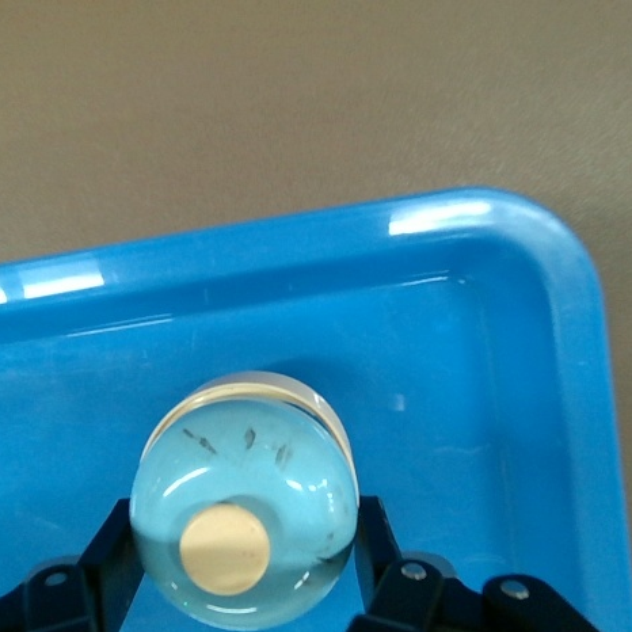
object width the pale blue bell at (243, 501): 0.057 m
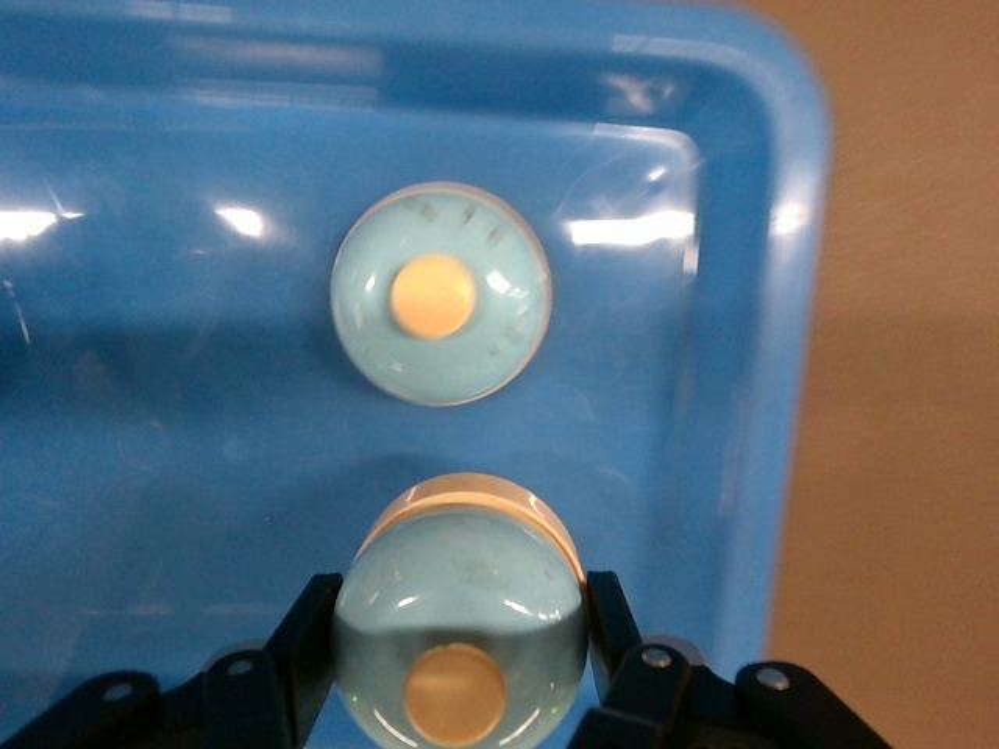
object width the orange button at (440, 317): 0.021 m
